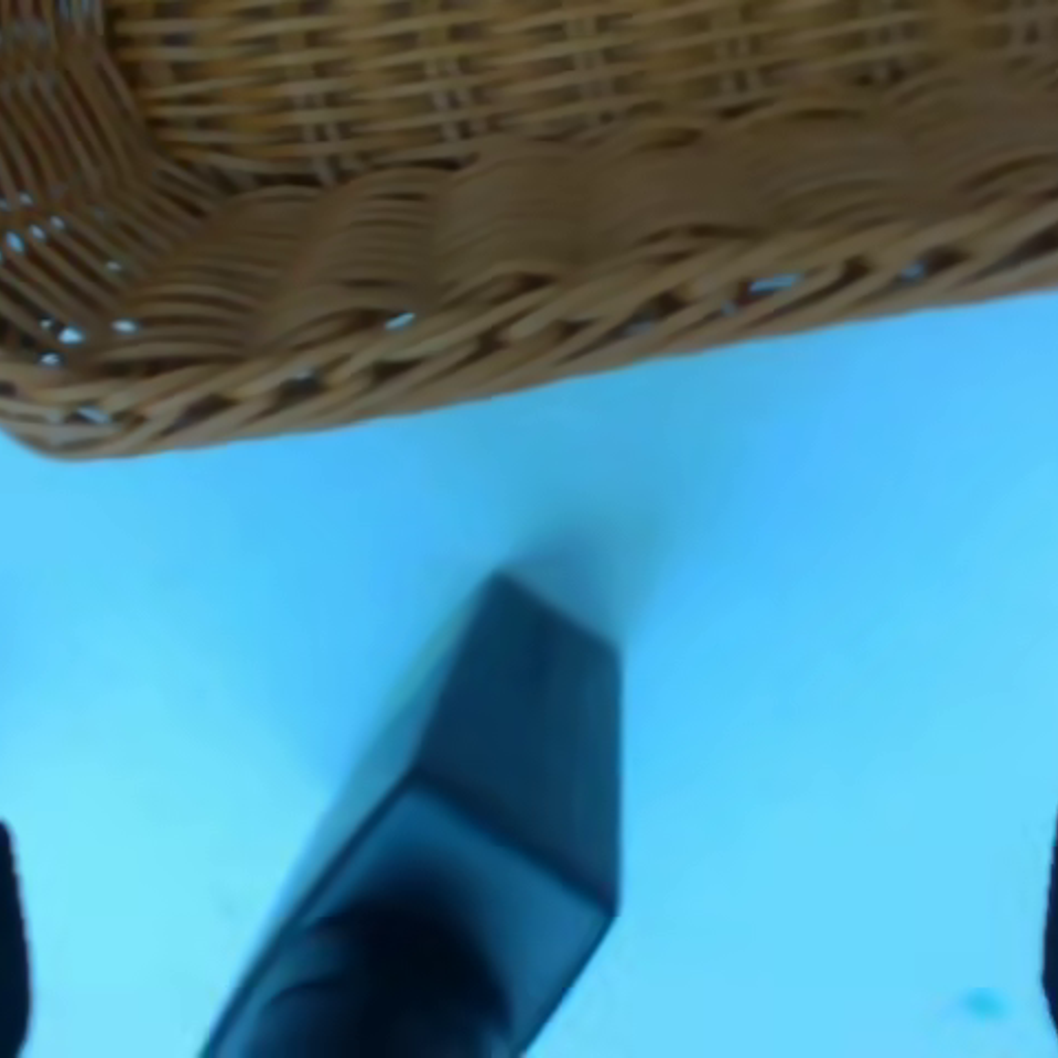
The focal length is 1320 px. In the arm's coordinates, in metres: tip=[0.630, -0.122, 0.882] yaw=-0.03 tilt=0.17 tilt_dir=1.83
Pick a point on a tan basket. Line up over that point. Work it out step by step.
Tan basket: pixel (135, 225)
Where the gripper would land: (547, 522)
Offset right in the image ~ -0.070 m
Offset up in the image ~ 0.058 m
Image right, in the arm's axes = (cos(yaw), sin(yaw)) = (cos(-0.03), sin(-0.03)) = (1.000, -0.030)
Image up, in the arm's axes = (-sin(yaw), cos(yaw)) = (0.030, 1.000)
Move = offset right * image right + offset up * image up = -0.070 * (1.000, -0.030) + 0.058 * (0.030, 1.000) = (-0.068, 0.060) m
Target = tip + move = (0.630, -0.122) + (-0.068, 0.060) = (0.562, -0.062) m
Distance to move = sqrt((-0.068)**2 + 0.060**2) = 0.091 m
Lined up before moving (within 0.02 m)? 0.091 >= 0.02, so no
